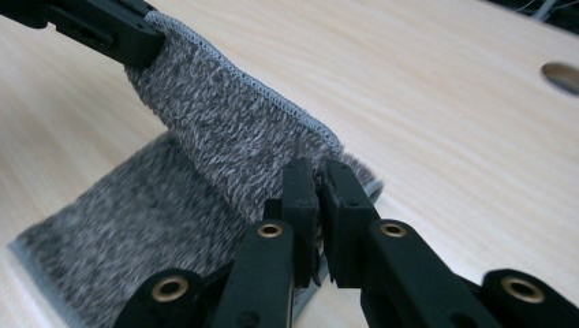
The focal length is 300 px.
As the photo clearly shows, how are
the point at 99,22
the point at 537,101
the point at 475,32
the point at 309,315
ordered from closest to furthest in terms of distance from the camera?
the point at 99,22 → the point at 309,315 → the point at 537,101 → the point at 475,32

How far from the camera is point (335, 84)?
0.837 ft

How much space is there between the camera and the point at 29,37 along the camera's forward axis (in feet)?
0.901

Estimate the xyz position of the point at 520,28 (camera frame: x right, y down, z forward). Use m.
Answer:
(0.255, -0.149, 0.324)

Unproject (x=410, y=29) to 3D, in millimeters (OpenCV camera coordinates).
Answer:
(128, -142, 311)

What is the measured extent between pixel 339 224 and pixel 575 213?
0.215 metres

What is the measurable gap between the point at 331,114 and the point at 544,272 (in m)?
0.166

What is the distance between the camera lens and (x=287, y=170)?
88 mm

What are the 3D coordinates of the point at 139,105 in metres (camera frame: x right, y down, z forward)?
(-0.116, -0.045, 0.230)

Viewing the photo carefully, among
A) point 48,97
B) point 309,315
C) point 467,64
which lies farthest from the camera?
point 467,64

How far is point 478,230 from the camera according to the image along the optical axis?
0.604ft

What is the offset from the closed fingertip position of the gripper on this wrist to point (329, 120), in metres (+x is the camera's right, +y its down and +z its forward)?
(0.023, -0.040, 0.118)

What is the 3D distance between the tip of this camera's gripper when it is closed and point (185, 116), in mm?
67

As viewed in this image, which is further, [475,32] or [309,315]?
[475,32]

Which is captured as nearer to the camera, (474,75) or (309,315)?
(309,315)

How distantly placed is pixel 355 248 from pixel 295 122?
45mm

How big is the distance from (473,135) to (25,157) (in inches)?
12.70

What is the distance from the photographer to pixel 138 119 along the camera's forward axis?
222 millimetres

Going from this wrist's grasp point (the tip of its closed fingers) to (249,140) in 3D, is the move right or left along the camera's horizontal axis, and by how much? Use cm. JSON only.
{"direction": "left", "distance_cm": 2.3}

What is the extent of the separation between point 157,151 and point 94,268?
0.251 ft

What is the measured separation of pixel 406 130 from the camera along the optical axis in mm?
228

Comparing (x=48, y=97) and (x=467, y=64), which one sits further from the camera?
(x=467, y=64)

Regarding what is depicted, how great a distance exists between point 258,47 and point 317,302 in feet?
0.740

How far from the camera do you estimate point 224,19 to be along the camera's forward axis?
304 millimetres

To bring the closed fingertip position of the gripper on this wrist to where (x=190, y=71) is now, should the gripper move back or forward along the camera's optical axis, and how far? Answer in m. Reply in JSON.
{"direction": "forward", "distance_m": 0.025}

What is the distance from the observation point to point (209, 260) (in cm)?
15.8

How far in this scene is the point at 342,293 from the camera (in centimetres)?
16.0
